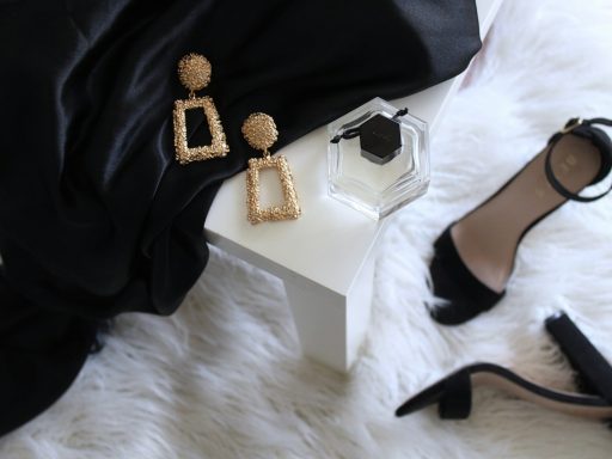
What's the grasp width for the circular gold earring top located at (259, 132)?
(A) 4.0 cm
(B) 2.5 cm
B
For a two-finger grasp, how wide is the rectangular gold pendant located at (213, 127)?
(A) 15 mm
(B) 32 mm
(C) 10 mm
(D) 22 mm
B
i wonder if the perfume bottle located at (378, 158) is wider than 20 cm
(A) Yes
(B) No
B
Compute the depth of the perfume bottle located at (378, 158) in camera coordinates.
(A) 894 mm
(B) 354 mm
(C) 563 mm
C
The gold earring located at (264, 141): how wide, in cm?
2.9 cm
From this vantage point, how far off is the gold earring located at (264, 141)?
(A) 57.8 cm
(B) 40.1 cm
A
